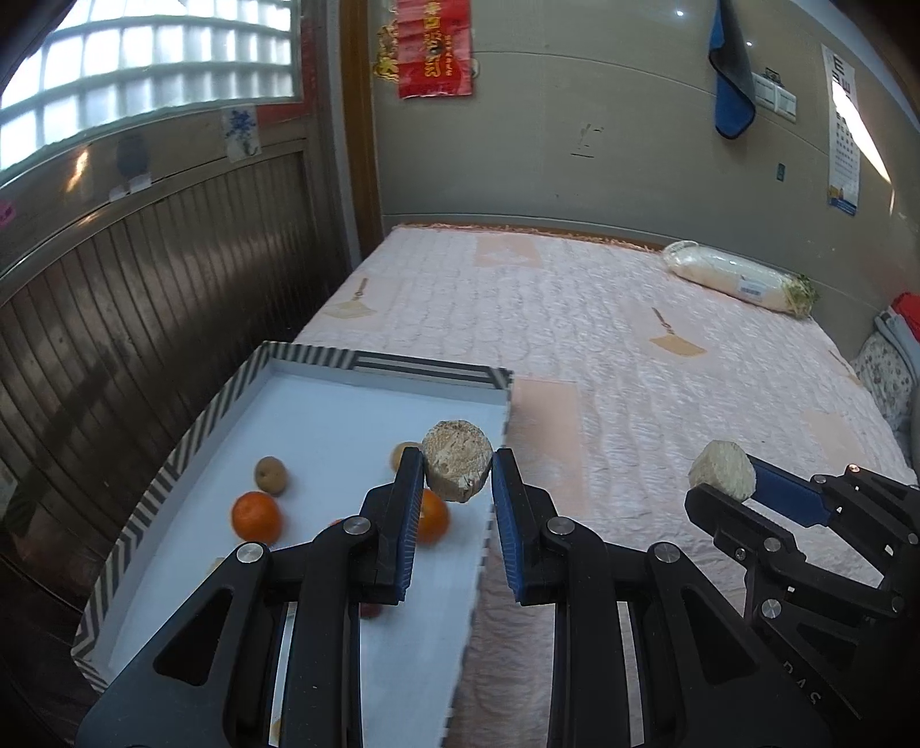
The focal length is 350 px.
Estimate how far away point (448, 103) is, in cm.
59.0
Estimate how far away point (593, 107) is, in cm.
54.5
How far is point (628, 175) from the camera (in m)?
0.626
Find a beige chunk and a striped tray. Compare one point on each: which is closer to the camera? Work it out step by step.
Beige chunk: at (455, 447), depth ≈ 11.9 cm
Striped tray: at (330, 411), depth ≈ 27.0 cm
Depths: 11.9 < 27.0
Closer to the camera: beige chunk
